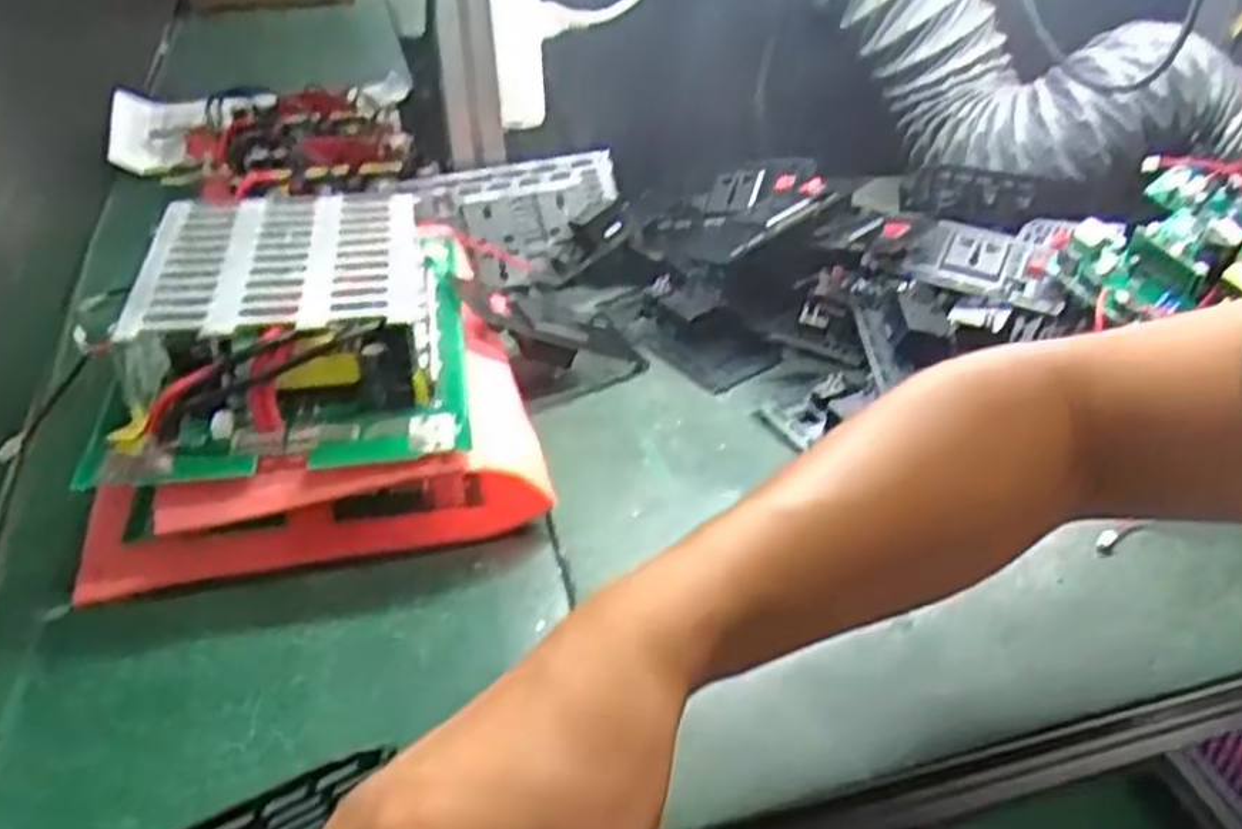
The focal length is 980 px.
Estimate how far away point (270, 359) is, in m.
0.513
